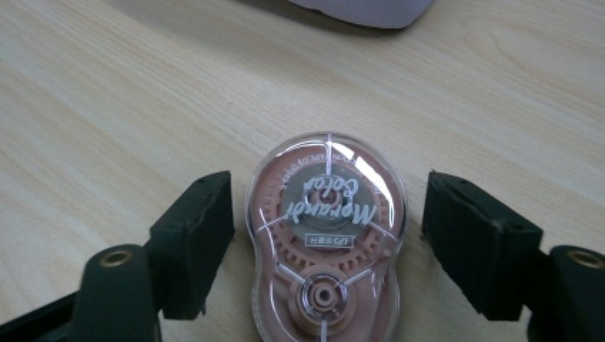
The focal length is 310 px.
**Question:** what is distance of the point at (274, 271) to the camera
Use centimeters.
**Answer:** 8.1 cm.

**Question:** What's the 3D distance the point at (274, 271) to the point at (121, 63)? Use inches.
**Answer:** 4.9 in.

